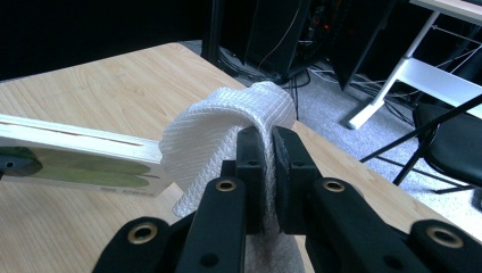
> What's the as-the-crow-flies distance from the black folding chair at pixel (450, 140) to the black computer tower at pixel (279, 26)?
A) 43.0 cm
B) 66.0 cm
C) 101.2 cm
C
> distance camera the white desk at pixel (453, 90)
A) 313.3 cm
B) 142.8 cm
B
